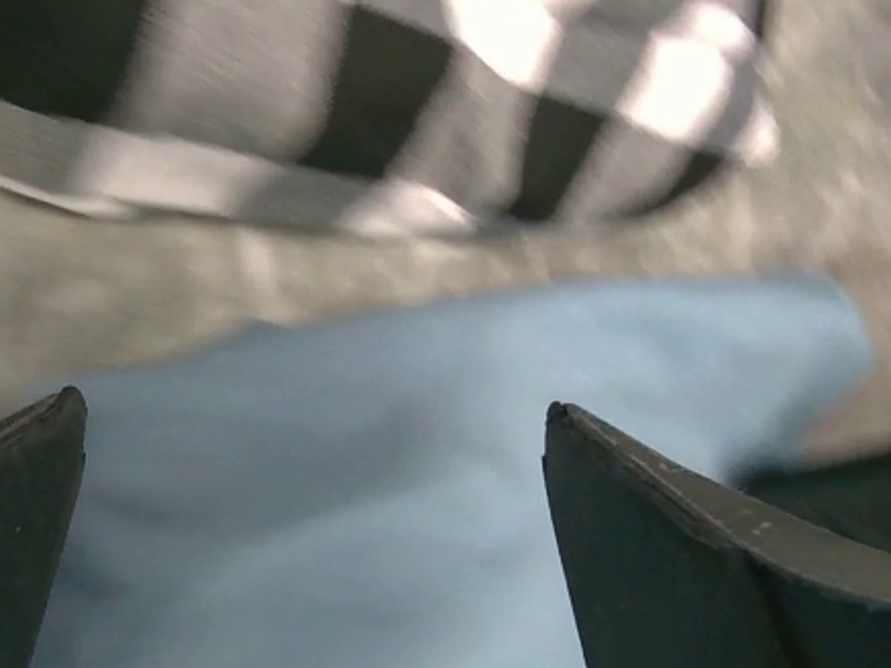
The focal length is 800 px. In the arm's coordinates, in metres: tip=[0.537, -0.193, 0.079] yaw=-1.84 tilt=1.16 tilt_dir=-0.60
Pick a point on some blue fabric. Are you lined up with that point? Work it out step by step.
Blue fabric: pixel (308, 611)
Spot straight below the gripper: (181, 424)
Offset right in the image ≈ 0.040 m
Offset up in the image ≈ -0.049 m
Image right, in the arm's axes = (cos(yaw), sin(yaw)) = (cos(-1.84), sin(-1.84)) = (-0.266, -0.964)
Image up, in the arm's axes = (-sin(yaw), cos(yaw)) = (0.964, -0.266)
Move = offset right × image right + offset up × image up = 0.040 × (-0.266, -0.964) + (-0.049) × (0.964, -0.266) = (-0.058, -0.026) m
Goal = tip + move = (0.537, -0.193) + (-0.058, -0.026) = (0.479, -0.219) m
Distance to move = √((-0.058)² + (-0.026)²) = 0.064 m
Lined up (within 0.02 m)? 0.064 ≥ 0.02, so no
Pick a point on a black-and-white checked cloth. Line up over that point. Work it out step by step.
Black-and-white checked cloth: pixel (361, 31)
Spot straight below the gripper: (181, 424)
Offset right in the image ≈ 0.013 m
Offset up in the image ≈ 0.082 m
Image right, in the arm's axes = (cos(yaw), sin(yaw)) = (cos(-1.84), sin(-1.84)) = (-0.266, -0.964)
Image up, in the arm's axes = (-sin(yaw), cos(yaw)) = (0.964, -0.266)
Move = offset right × image right + offset up × image up = 0.013 × (-0.266, -0.964) + 0.082 × (0.964, -0.266) = (0.076, -0.034) m
Goal = tip + move = (0.537, -0.193) + (0.076, -0.034) = (0.613, -0.227) m
Distance to move = √(0.076² + (-0.034)²) = 0.083 m
Lined up before moving (within 0.02 m)? 0.083 ≥ 0.02, so no
